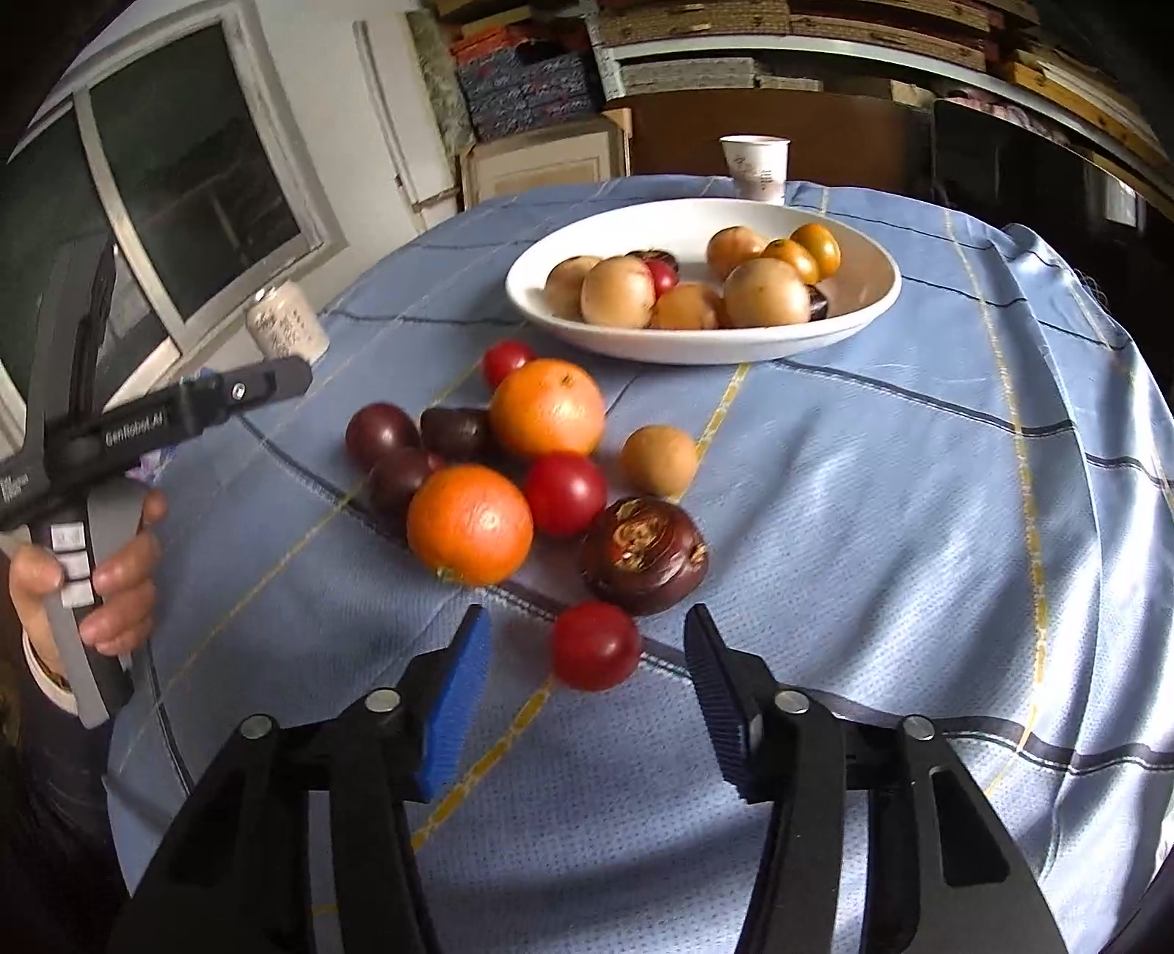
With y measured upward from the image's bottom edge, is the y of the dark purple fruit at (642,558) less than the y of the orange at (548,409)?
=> Yes.
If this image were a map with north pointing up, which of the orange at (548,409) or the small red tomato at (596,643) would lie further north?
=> The orange.
